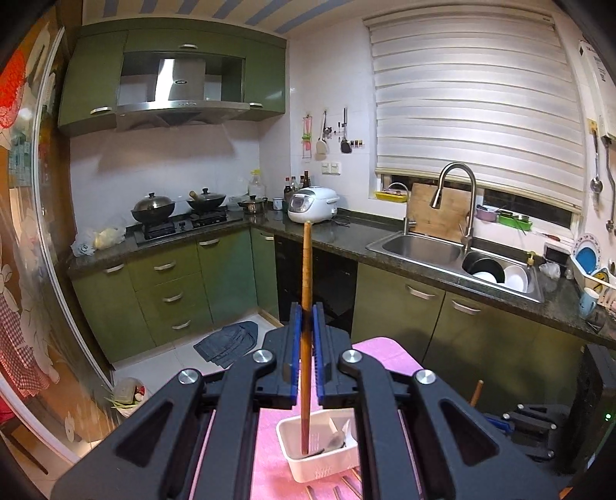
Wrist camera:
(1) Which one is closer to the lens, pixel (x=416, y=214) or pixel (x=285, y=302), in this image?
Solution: I'd say pixel (x=416, y=214).
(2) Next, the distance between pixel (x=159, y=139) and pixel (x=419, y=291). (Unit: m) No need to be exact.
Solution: I'd say 2.0 m.
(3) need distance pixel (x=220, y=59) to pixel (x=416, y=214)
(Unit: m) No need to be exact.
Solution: Approximately 1.8 m.
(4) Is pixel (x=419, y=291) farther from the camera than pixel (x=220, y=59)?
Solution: no
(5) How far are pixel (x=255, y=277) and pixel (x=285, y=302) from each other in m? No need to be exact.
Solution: Best guess: 0.4 m.
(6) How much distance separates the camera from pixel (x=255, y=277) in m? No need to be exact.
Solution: Its depth is about 1.8 m.
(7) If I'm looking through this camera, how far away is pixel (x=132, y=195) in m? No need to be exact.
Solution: I'd estimate 1.4 m.
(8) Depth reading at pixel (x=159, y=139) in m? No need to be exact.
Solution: I'd say 1.4 m.
